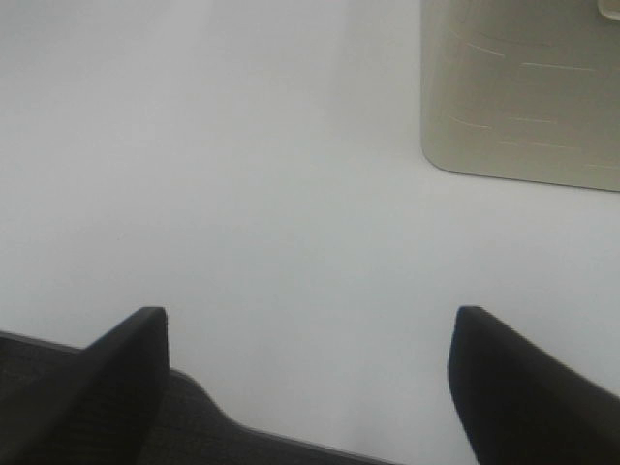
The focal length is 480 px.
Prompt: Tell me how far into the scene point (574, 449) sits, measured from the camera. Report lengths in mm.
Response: 71 millimetres.

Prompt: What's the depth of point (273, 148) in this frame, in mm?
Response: 435 millimetres.

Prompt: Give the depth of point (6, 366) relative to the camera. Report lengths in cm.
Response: 33 centimetres.

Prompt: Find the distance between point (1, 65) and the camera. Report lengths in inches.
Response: 19 inches.

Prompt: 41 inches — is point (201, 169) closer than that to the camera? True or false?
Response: True.

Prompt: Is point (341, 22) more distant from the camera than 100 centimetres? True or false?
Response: False.

